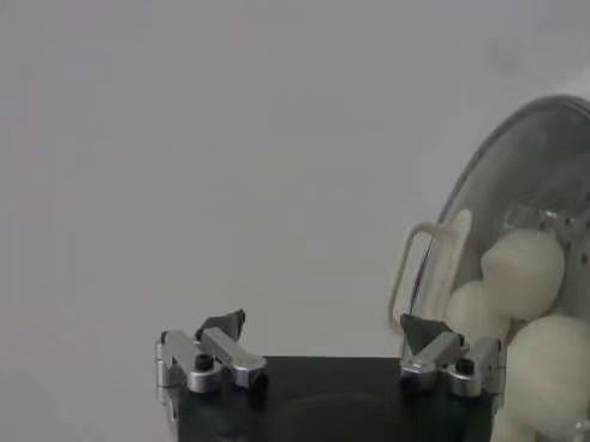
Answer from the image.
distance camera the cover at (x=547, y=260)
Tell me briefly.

Maybe 303 millimetres.

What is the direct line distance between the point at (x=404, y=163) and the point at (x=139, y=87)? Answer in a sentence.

My estimate is 421 millimetres.

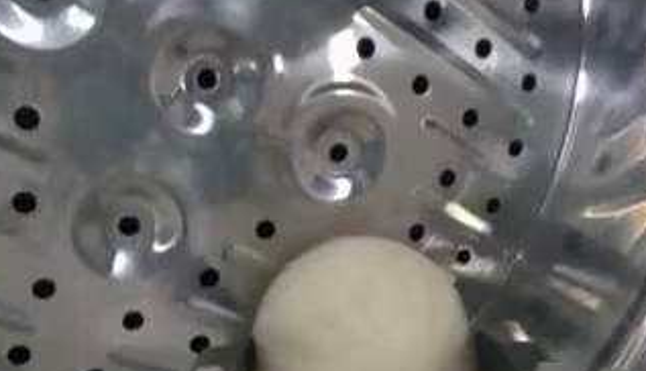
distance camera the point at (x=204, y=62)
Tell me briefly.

Maybe 206 millimetres.

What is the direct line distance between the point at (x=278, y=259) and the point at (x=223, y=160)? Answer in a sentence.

My estimate is 41 millimetres.

